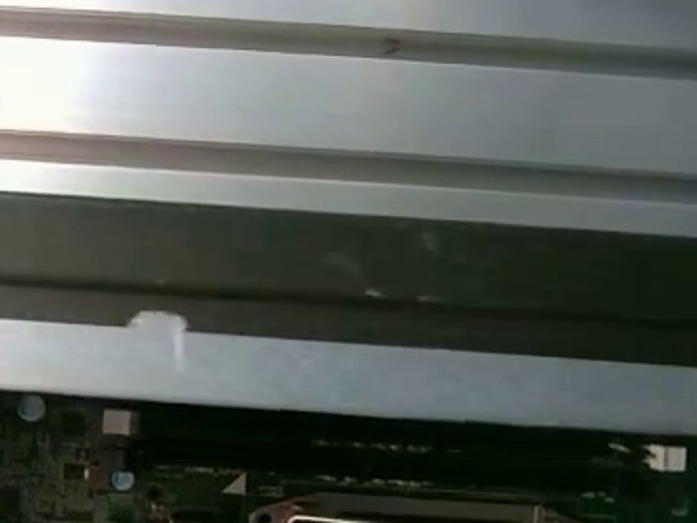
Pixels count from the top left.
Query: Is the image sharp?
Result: No, it's somewhat blurry.
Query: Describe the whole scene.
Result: Silvery metal with long grooves fills the top of the view, with a dark grey band and another light metal strip below it. Along the bottom is a green circuit board with long dark slots that have white ends, and small components at the left.
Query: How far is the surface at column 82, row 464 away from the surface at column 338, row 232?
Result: ~17.1 cm
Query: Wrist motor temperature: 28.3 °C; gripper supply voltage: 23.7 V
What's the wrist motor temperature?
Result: The wrist motor temperature is 28.3 °C.
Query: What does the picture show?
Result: It shows a close-up of ridged metal panels above a circuit board with small electronic parts.
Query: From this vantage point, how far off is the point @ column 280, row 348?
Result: ~7.1 cm
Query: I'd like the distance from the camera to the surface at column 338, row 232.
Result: ~7.1 cm
